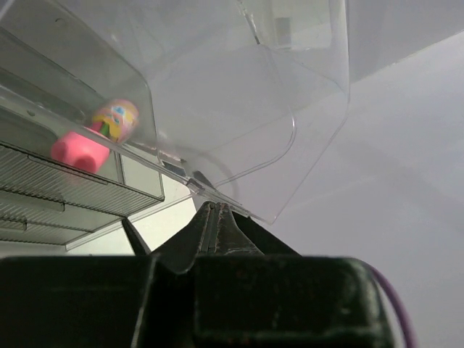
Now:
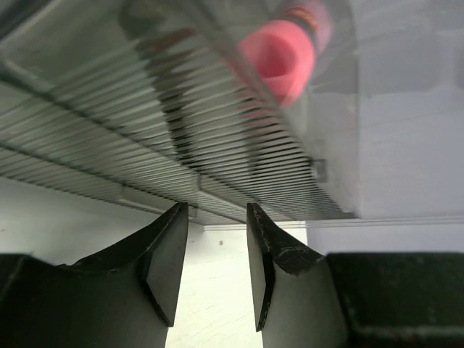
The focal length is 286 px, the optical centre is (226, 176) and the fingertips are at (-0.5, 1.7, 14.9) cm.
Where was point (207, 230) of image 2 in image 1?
[70, 249]
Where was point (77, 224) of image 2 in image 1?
out of view
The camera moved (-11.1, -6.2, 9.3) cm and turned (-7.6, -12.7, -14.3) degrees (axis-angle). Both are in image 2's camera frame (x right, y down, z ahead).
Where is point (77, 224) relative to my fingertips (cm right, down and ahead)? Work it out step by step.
Same point in image 1: out of view, so can't triangulate
Depth by eye ≈ 19.0 cm
Right of the camera = (x - centre x) * depth / focal length = (77 - 226) * 19.0 / 286 = -9.9 cm
Down from the camera = (y - centre y) * depth / focal length = (224 - 176) * 19.0 / 286 = 3.2 cm
From the fingertips = (right, down, depth) - fingertips = (-9.9, 3.2, 19.0) - (-0.5, 1.7, 14.9) = (-9.4, 1.5, 4.1) cm
Between the fingers? no
